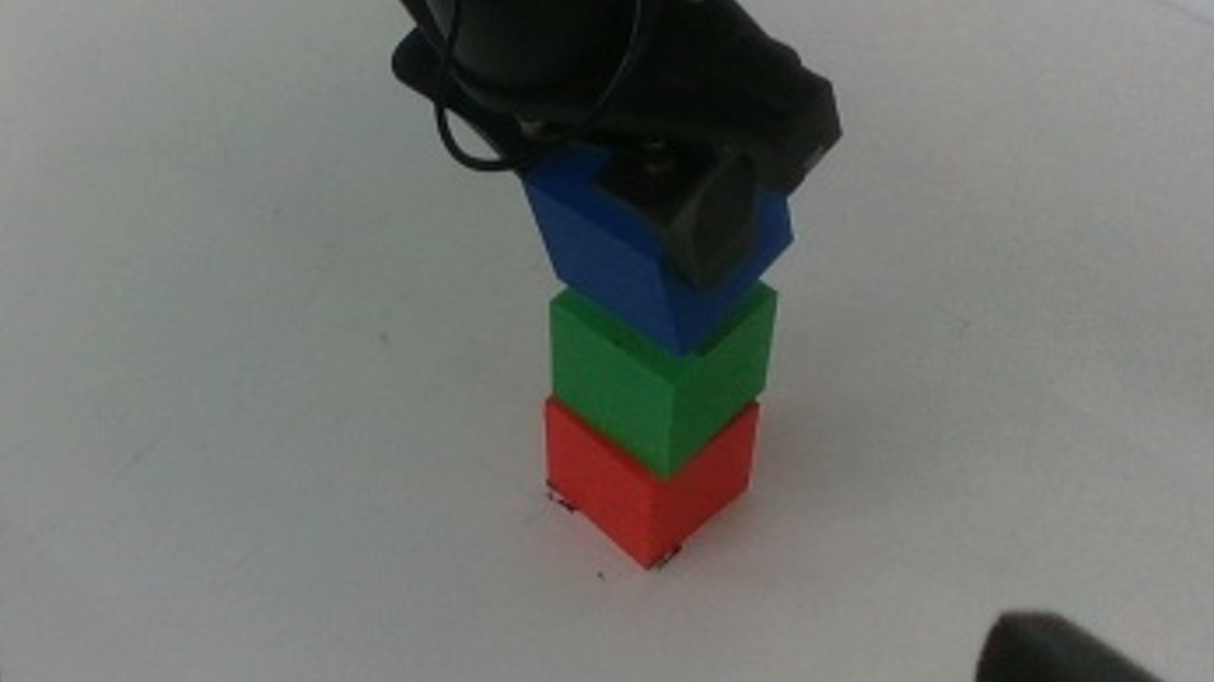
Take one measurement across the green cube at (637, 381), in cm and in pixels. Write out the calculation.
Actual span ≈ 6.4 cm
Opposite edges: (554, 385), (764, 377)
Span in the image = √((764 − 554)² + (385 − 377)²) = 210 px
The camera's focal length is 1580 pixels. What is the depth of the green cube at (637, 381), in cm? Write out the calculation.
Depth = focal length × actual span ÷ span in the image = 1580 × 6.4 ÷ 210 = 48.2 cm
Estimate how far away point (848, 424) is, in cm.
55.9
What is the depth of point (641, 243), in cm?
39.0
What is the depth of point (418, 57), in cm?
38.7
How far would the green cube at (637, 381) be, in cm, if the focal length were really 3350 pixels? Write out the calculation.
Depth = focal length × actual span ÷ span in the image = 3350 × 6.4 ÷ 210 = 102.1 cm
